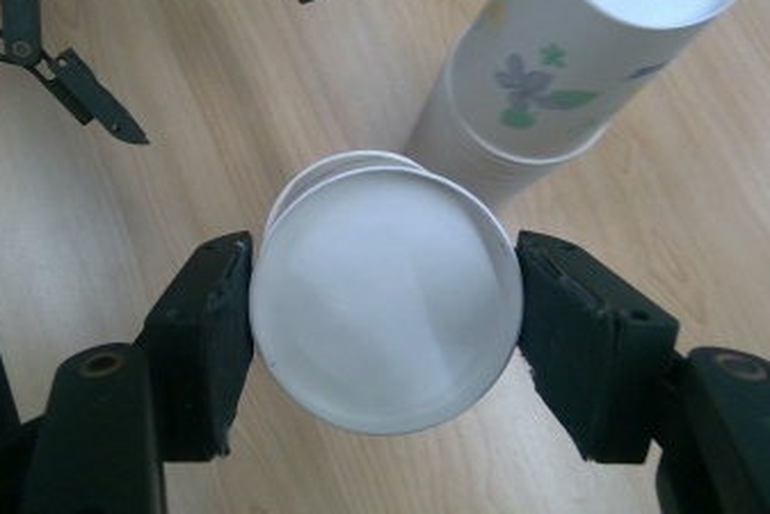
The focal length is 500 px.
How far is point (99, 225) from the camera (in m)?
0.29
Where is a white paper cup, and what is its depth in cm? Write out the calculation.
Position in the image: (385, 286)
Opposite edges: (250, 300), (522, 300)
Size in the image = 522 - 250 = 272 px
Real size ≈ 5.0 cm
Depth = focal length * real size / size in the image = 500 * 5.0 / 272 = 9.2 cm
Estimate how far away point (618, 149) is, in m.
0.31
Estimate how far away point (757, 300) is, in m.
0.29
